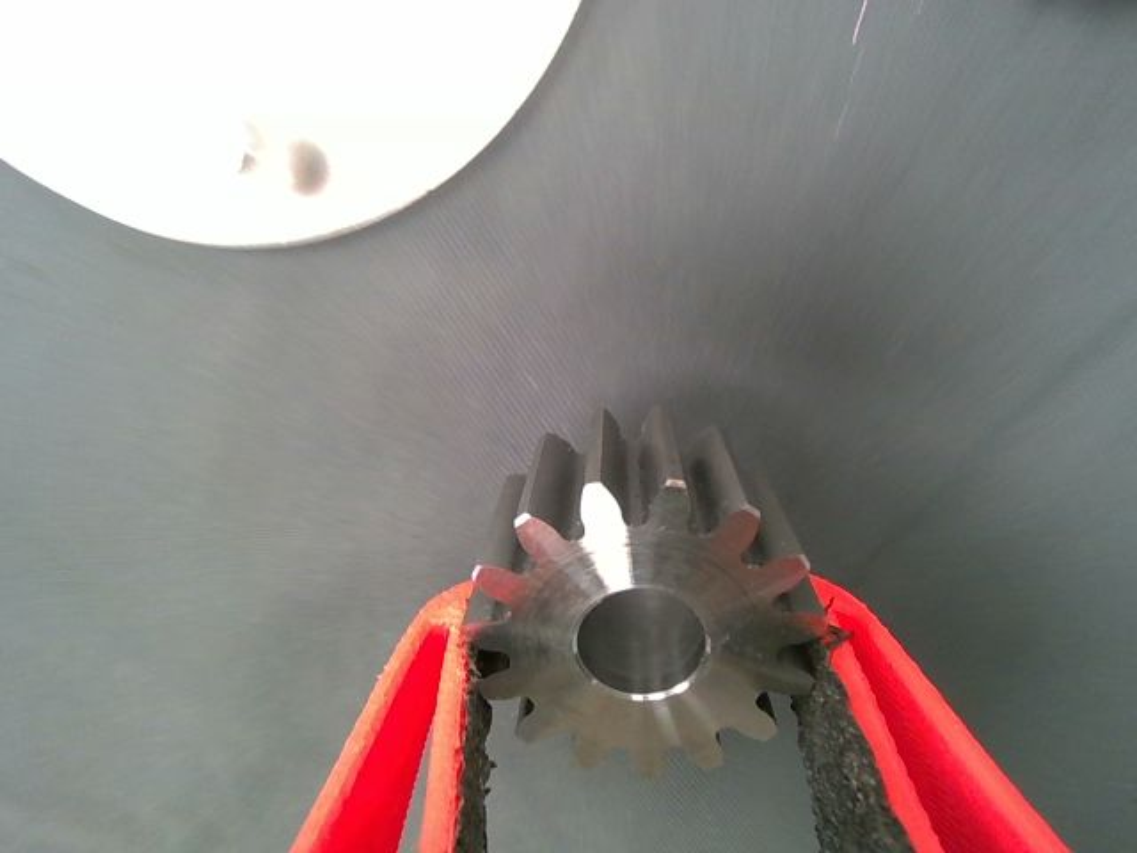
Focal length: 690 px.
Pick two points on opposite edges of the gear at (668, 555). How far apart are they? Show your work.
Real size ≈ 4.6 cm
Endpoints: (595, 763), (713, 430)
Size in pixels = √((713 - 595)² + (763 - 430)²) = 353 px
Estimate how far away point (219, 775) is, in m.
0.17
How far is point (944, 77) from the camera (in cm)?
11.1
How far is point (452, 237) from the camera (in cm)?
12.6
